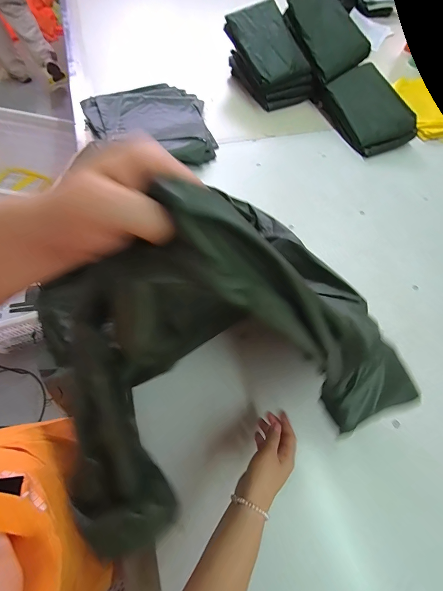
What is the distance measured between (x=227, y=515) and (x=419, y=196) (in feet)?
3.071

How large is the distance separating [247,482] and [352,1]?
199.3 centimetres

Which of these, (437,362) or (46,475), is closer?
(46,475)

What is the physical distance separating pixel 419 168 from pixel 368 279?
0.485m

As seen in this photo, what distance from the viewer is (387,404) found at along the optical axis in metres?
0.350

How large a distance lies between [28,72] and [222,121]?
6.732 feet

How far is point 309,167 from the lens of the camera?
788mm

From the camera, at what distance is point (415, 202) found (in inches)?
30.52

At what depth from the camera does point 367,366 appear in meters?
0.333

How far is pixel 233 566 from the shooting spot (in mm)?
292

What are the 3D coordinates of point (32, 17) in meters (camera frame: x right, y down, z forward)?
(-1.302, -1.921, 1.820)

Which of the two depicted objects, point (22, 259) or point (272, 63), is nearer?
point (22, 259)

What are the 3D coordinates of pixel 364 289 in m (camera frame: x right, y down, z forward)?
(0.347, -0.014, 0.637)

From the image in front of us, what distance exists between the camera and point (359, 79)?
2.874ft

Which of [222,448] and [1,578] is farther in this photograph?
[222,448]

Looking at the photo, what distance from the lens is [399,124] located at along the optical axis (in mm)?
846

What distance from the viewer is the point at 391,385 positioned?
350 mm

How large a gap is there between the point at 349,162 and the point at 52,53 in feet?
7.399

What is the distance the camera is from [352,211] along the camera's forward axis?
2.400 ft

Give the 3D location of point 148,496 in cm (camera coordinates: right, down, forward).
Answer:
(-8.5, 23.5, 30.7)

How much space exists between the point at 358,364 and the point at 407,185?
0.741m

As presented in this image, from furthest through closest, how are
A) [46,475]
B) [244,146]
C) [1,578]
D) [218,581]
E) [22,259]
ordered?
1. [244,146]
2. [46,475]
3. [218,581]
4. [1,578]
5. [22,259]

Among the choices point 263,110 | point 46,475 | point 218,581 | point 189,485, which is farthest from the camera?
point 263,110
